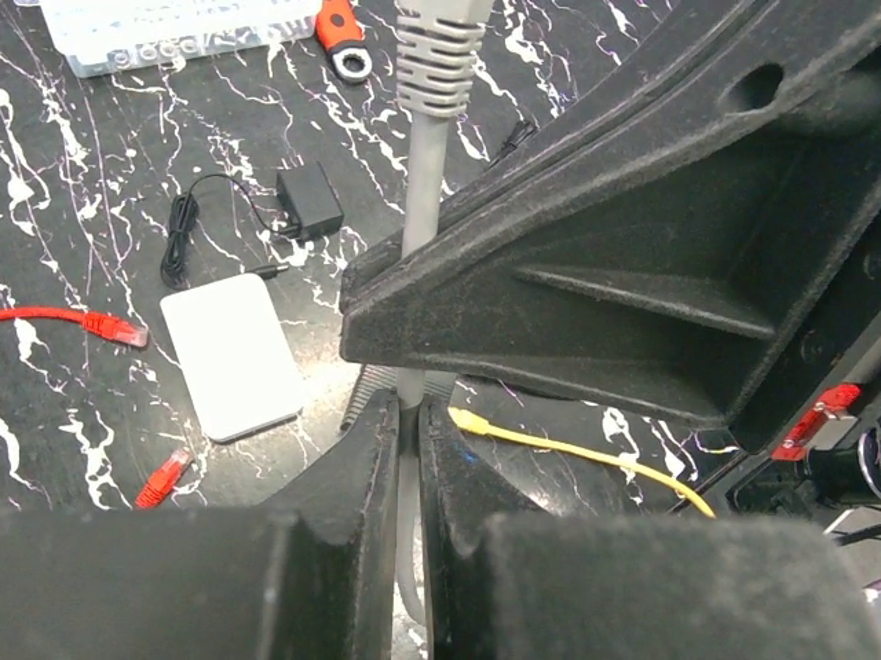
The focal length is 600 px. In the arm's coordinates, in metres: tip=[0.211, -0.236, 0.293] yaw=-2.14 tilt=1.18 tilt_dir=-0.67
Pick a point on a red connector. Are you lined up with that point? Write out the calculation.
Red connector: pixel (158, 487)
Going straight down, the gripper lands at: (407, 406)
Error right in the picture ≈ -0.100 m
Error up in the picture ≈ -0.009 m
Picture right, in the arm's axes = (cos(yaw), sin(yaw)) = (cos(-2.14), sin(-2.14)) = (-0.539, -0.842)
Picture up, in the arm's axes = (-sin(yaw), cos(yaw)) = (0.842, -0.539)
Move = error right × picture right + error up × picture up = -0.100 × (-0.539, -0.842) + (-0.009) × (0.842, -0.539) = (0.046, 0.089) m
Target = tip + move = (0.211, -0.236) + (0.046, 0.089) = (0.257, -0.147) m
Distance to move = √(0.046² + 0.089²) = 0.100 m
Lined up (within 0.02 m)? 0.100 ≥ 0.02, so no
